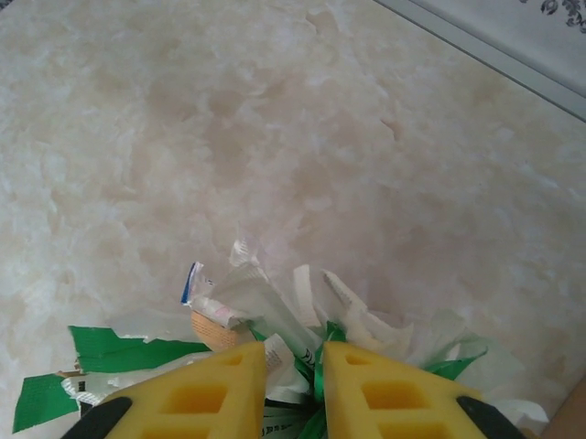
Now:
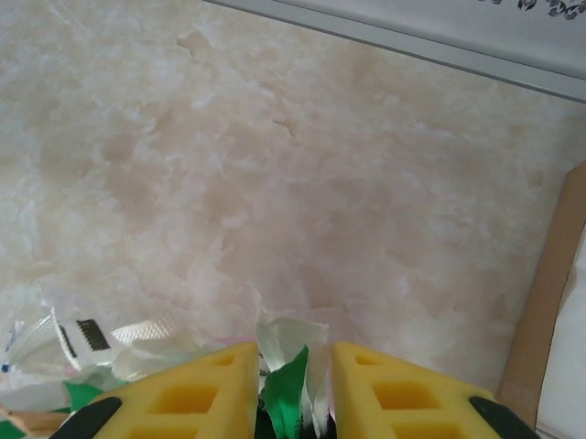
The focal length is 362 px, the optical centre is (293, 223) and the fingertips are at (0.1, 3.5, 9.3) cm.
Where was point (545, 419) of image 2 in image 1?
out of view
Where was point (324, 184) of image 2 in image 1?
[414, 195]
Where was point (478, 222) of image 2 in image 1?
[559, 279]
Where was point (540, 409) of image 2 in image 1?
out of view
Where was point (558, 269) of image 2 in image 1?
out of view
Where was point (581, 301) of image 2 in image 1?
out of view
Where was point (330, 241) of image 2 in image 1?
[406, 252]
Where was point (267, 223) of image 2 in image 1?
[349, 216]
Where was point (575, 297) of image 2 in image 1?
out of view
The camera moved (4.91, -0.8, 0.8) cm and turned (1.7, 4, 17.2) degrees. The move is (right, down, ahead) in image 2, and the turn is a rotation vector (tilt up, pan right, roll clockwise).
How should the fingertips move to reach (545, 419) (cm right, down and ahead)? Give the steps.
In image 1: out of view, so can't triangulate
Depth ≈ 22.3 cm
Right of the camera ≈ 15.8 cm
Down from the camera ≈ 12.3 cm
Offset = (right, down, depth) - fingertips = (15.8, 12.3, 22.3) - (0.1, 3.5, 9.3) = (15.7, 8.8, 13.0) cm
Would closing now pinch that exact spot? no
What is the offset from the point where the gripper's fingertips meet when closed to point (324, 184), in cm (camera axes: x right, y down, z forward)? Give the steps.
In image 1: (414, 195)
Lens distortion: small
Corrected for the turn = (414, 195) rotated by (-1.7, -4, -17.2) degrees = (375, 176)
Disparity in x = 375 - 324 = 51 px
Pixels from centre = 375 - 293 = 82 px
Depth = (focal length × move right - pixels from centre × move ahead) / disparity = (362 × 4.91 - 82 × 0.8) / 51 = (1777.42 - 65.6) / 51 = 1711.82 / 51 = 33.6 cm
Right of the camera = (x - centre x) × depth / focal length = (324 - 293) × 33.6 / 362 = 2.9 cm
Down from the camera = (y - centre y) × depth / focal length = (184 - 223) × 33.6 / 362 = -3.6 cm
Offset = (right, down, depth) - fingertips = (2.9, -3.6, 33.6) - (0.1, 3.5, 9.3) = (2.8, -7.1, 24.3) cm
Would closing now pinch that exact spot? no
